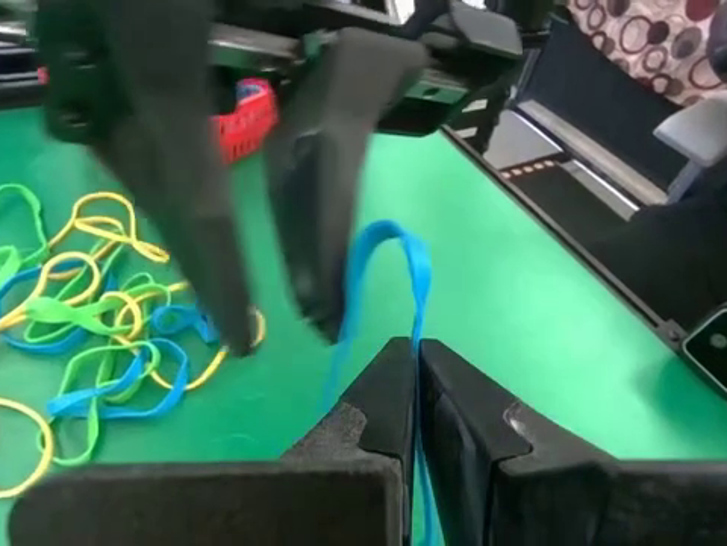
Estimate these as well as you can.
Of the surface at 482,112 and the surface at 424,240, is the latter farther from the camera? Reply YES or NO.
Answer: NO
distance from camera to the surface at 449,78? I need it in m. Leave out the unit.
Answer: 0.168
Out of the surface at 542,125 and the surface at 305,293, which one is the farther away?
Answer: surface at 542,125
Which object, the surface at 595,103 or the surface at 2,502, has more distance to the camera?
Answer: surface at 595,103
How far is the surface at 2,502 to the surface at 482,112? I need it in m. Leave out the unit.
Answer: 0.634
